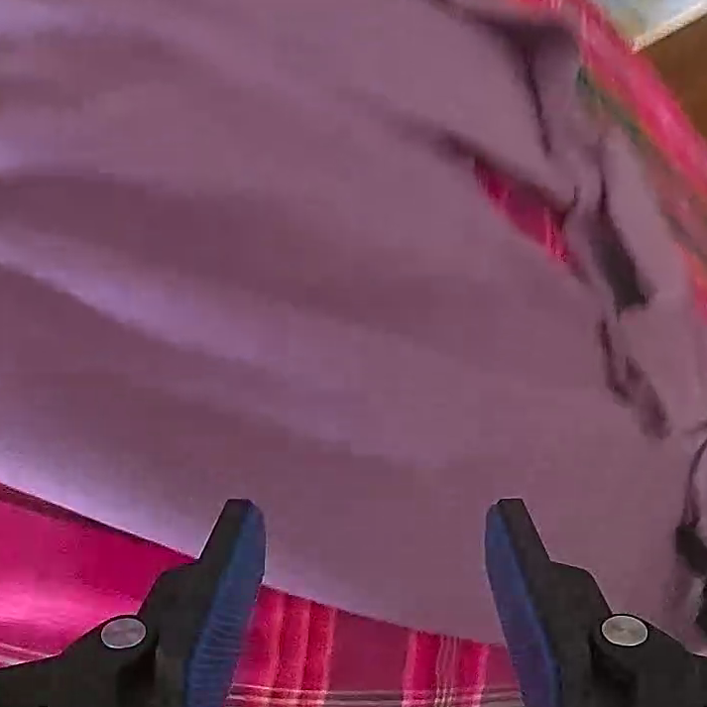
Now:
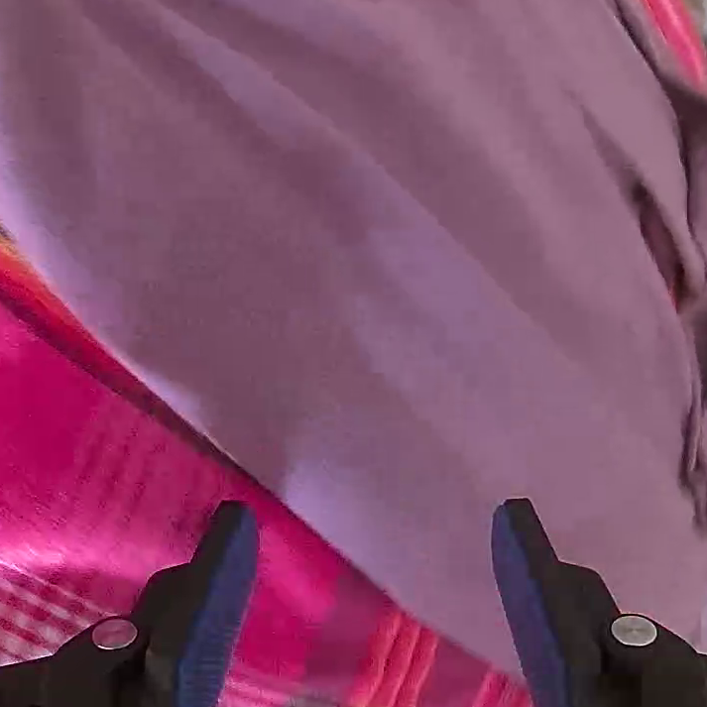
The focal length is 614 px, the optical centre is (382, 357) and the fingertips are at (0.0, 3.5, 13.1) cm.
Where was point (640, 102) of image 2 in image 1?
[446, 56]
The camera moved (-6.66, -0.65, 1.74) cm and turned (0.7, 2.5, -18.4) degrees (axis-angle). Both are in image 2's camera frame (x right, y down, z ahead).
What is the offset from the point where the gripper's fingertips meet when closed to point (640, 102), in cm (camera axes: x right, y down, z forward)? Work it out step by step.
In image 1: (446, 56)
Lens distortion: too large to triangulate
Depth ≈ 27.9 cm
Right of the camera ≈ 13.4 cm
Down from the camera ≈ -13.3 cm
From the fingertips = (right, down, depth) - fingertips = (13.4, -13.3, 27.9) - (0.0, 3.5, 13.1) = (13.4, -16.8, 14.8) cm
Between the fingers? no
